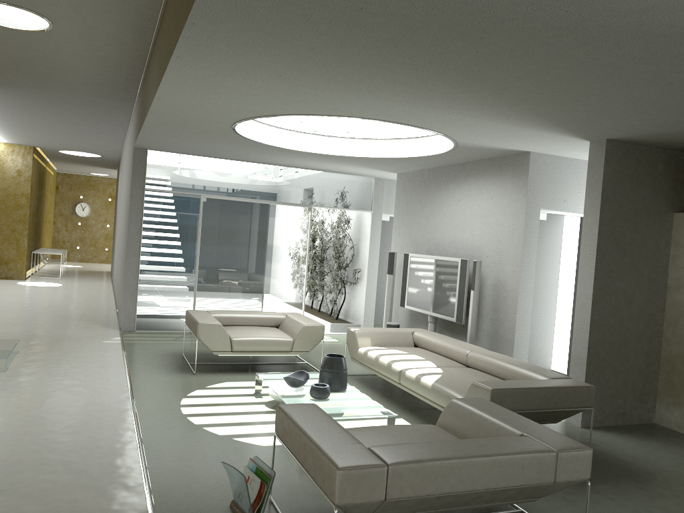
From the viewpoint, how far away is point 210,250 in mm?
9107

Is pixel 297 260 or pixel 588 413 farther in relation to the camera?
pixel 297 260

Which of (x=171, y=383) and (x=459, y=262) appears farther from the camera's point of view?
(x=459, y=262)

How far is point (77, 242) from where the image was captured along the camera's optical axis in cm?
2223

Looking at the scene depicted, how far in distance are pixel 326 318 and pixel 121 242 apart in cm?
415

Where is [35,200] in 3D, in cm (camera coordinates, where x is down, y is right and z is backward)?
(-148, -815, -1575)

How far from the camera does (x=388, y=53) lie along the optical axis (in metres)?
3.50

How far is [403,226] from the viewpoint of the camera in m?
9.07

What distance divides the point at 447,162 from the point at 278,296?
354cm

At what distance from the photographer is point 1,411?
4.75 metres

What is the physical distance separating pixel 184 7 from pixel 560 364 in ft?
18.6

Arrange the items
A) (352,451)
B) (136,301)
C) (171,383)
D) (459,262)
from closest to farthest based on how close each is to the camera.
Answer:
1. (352,451)
2. (171,383)
3. (459,262)
4. (136,301)

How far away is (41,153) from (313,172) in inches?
412

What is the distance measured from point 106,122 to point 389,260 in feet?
18.1

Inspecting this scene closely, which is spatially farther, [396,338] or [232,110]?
[396,338]

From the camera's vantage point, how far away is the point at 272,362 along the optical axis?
24.2 ft

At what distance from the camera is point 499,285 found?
6.80 m

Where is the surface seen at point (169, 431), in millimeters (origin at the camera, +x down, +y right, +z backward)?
(1354, -1338, -4590)

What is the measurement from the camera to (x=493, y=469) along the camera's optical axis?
291 centimetres

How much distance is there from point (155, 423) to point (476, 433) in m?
2.59

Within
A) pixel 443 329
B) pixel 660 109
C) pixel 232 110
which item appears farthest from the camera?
pixel 443 329

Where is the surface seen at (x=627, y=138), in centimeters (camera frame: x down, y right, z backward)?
(-107, 260, -539)

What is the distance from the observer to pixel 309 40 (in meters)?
3.38
